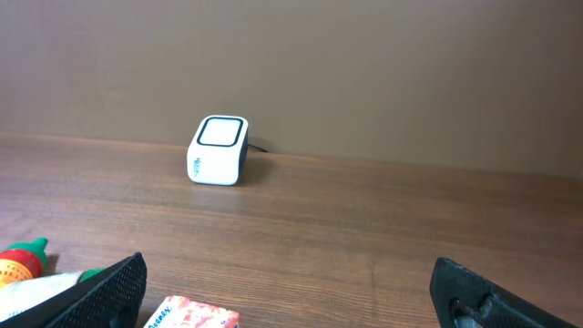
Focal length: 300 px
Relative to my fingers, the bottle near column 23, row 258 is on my left.
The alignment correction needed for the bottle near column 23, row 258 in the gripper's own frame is 0.264 m to the left and 0.136 m down.
